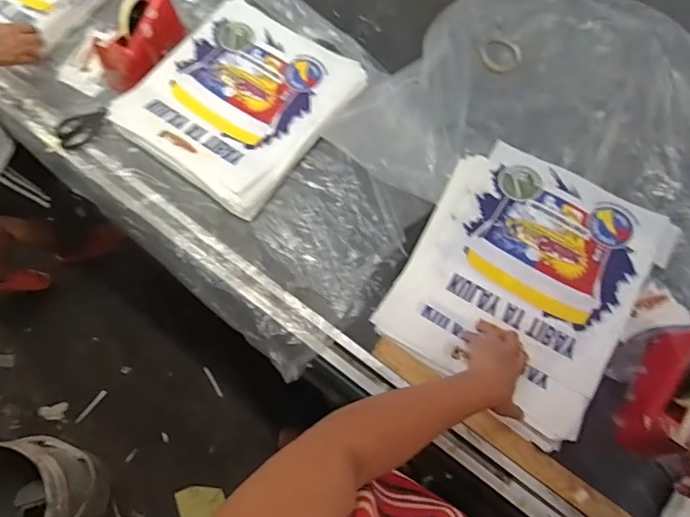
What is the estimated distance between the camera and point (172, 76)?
918 mm

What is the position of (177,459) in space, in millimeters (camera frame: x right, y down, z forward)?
(-527, 634, 1447)

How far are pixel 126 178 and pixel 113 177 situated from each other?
0.024m

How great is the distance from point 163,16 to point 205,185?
378 mm

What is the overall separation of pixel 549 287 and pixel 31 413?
159.3cm

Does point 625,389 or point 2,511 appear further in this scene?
point 2,511

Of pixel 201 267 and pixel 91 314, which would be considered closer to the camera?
pixel 201 267

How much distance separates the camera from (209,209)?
84.5cm

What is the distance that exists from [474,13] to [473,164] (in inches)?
16.40

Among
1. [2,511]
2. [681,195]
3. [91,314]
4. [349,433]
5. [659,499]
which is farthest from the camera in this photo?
[91,314]

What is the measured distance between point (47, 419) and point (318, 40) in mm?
1419

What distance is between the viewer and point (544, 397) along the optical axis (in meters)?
0.733

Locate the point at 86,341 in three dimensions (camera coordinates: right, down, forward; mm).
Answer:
(-909, 290, 1599)

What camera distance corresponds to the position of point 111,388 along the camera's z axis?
151.7cm

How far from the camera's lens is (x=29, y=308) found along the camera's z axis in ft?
5.302

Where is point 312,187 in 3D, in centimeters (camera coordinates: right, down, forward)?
(-6.2, -13.4, 87.9)

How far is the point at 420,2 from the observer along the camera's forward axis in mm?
1032

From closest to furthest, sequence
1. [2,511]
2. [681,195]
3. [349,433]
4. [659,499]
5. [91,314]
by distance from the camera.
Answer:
[349,433] → [659,499] → [681,195] → [2,511] → [91,314]

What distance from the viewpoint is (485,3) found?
3.453 ft

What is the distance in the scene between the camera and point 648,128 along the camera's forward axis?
0.915 metres

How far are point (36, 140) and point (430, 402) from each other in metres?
0.862

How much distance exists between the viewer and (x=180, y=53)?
94.2 centimetres

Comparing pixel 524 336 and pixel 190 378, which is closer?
pixel 524 336
